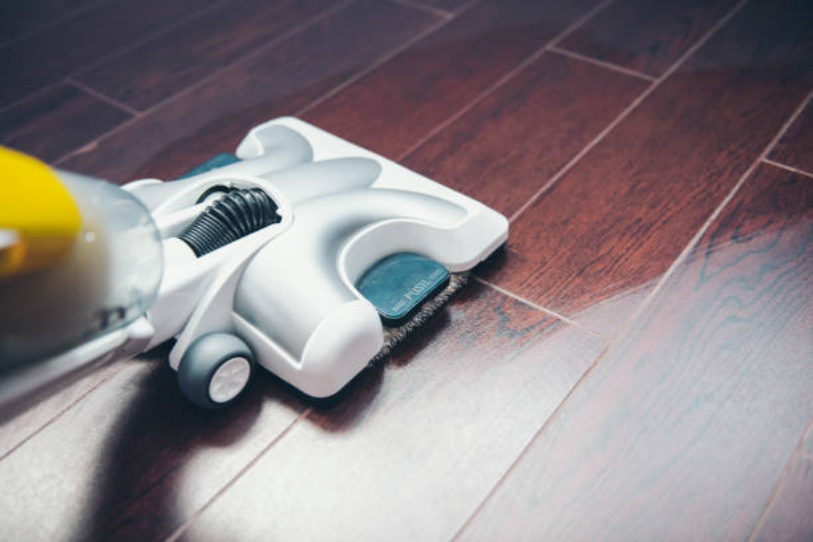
Operator: Tell me if the white plastic housing is wider than 400 millimetres. True or false?
Robot: False
Operator: Teleop here, how wide is the coiled black tube so I can set the jaws?
Robot: ~31 millimetres
